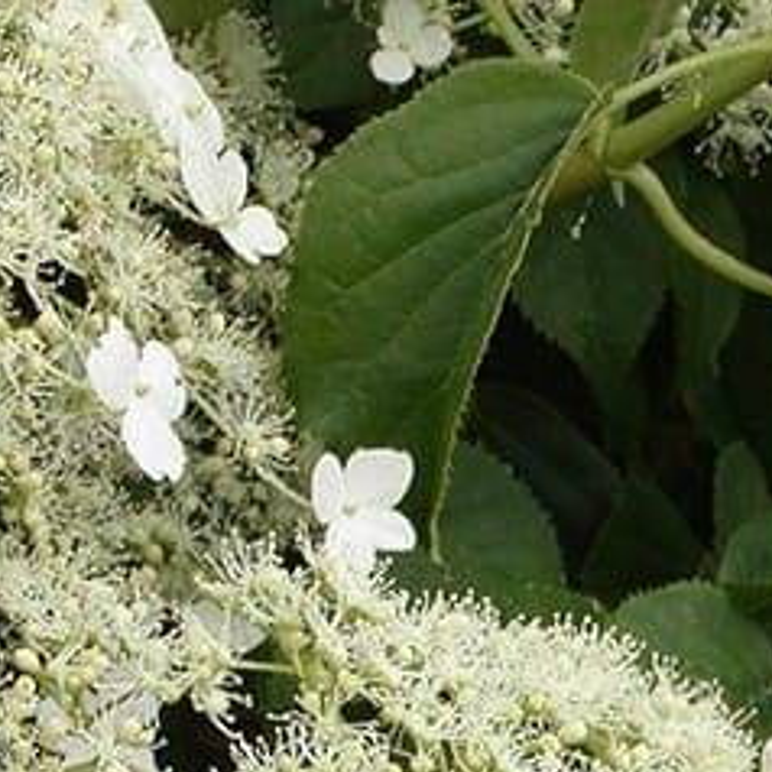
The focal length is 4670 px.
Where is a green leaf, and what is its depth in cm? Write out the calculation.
Pixel: (420, 261)
Edges: (342, 449), (504, 60)
Size in the image = sqrt((504 - 342)^2 + (449 - 60)^2) = 421 px
Physical size: about 6.5 cm
Distance = focal length * physical size / size in the image = 4670 * 6.5 / 421 = 72.1 cm
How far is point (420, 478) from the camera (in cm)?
72.0
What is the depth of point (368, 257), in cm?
71.5
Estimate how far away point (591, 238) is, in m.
0.805
